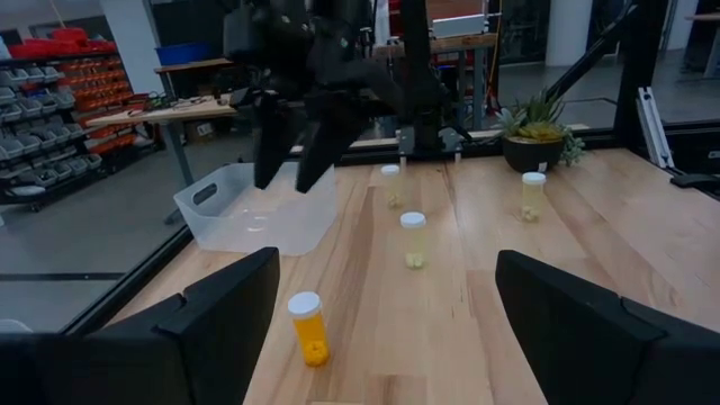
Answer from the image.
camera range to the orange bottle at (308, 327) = 29.0 centimeters
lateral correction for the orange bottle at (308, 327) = 5.4 centimeters left
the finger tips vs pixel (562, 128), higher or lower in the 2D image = lower
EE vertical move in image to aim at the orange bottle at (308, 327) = down
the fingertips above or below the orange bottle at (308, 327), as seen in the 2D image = above
